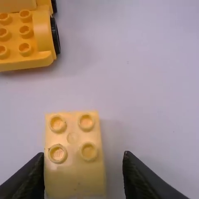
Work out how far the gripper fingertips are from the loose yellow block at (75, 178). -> That's about 0.7 inches.
